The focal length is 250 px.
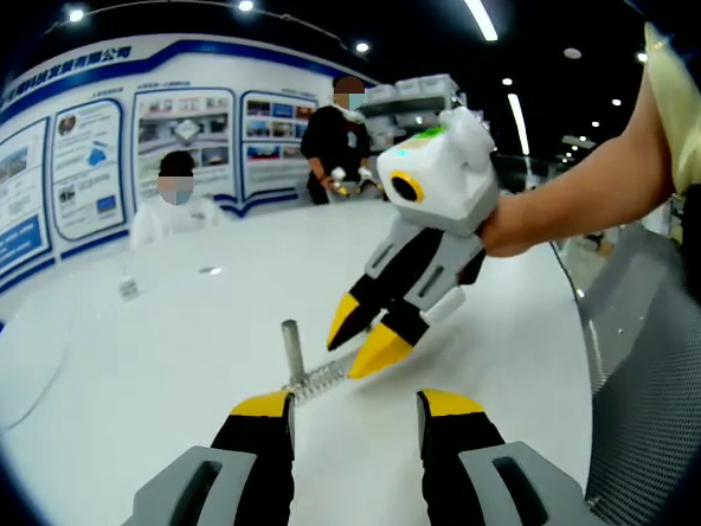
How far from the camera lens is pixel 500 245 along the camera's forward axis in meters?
0.17

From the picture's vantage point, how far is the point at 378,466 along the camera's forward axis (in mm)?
116

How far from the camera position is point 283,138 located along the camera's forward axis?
2323 millimetres

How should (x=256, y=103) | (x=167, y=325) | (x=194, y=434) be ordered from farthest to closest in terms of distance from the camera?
(x=256, y=103) → (x=167, y=325) → (x=194, y=434)

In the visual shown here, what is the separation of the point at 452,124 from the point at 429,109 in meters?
2.80

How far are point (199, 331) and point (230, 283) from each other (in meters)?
0.14

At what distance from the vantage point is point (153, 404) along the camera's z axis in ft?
0.46

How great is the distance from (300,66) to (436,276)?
303.1cm

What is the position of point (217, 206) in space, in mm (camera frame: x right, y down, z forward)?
(-766, -332, 1280)

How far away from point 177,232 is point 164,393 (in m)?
1.18

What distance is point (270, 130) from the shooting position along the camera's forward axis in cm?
218.0

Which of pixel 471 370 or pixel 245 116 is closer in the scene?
pixel 471 370

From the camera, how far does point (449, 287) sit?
0.15 meters

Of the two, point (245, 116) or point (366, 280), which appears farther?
point (245, 116)

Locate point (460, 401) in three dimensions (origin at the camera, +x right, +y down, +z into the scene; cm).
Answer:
(4.6, 5.7, 8.6)

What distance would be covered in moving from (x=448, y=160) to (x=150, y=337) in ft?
1.16

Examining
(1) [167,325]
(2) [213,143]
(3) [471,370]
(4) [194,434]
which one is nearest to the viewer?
(4) [194,434]

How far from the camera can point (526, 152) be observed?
3102 mm

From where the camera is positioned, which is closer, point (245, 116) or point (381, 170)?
point (381, 170)

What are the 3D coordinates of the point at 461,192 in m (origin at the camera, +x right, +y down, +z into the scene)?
(0.069, -0.045, 0.143)

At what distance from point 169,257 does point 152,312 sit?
326mm

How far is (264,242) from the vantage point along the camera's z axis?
62.7cm

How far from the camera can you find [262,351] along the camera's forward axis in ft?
0.74
